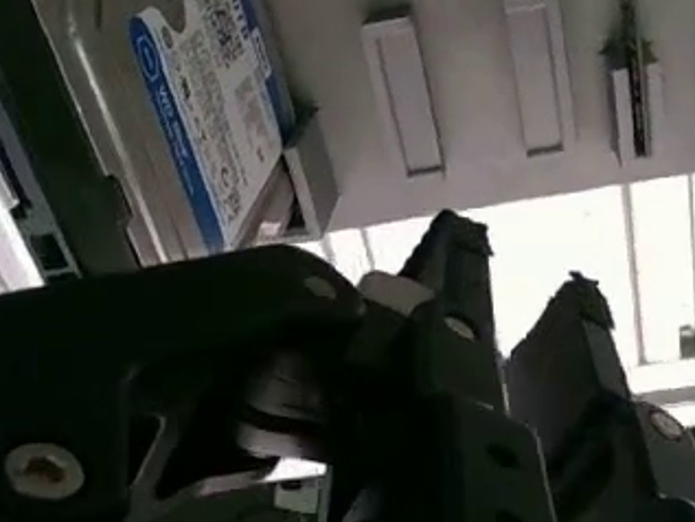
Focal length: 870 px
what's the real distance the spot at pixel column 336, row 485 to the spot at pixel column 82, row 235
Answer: approx. 98 millimeters
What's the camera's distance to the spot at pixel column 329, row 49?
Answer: approx. 305 millimeters
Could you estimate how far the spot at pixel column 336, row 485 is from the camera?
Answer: approx. 104 millimeters
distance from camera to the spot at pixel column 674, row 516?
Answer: approx. 94 millimeters
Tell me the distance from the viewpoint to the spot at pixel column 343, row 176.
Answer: approx. 326 millimeters
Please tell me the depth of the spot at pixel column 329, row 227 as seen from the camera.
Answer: approx. 337 millimeters
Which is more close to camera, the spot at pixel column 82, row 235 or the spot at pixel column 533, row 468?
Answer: the spot at pixel column 533, row 468
